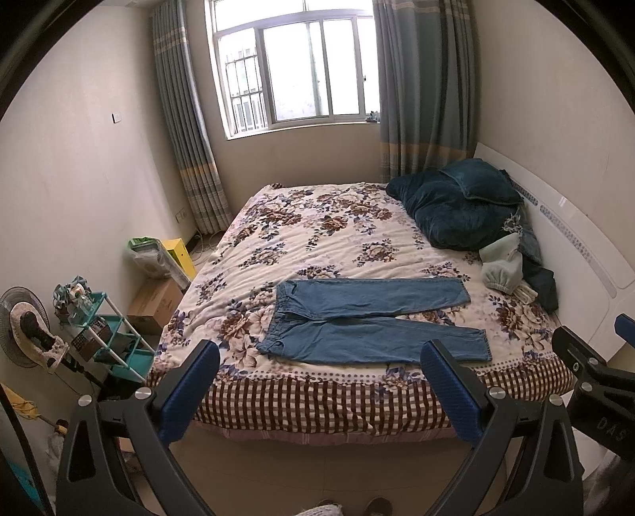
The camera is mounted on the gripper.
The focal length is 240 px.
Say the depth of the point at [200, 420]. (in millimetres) 636
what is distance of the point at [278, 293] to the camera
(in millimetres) 1005
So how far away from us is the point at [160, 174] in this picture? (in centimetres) 174.1
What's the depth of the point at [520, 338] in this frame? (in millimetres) 689
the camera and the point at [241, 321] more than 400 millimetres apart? yes
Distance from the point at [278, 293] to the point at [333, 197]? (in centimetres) 95.9
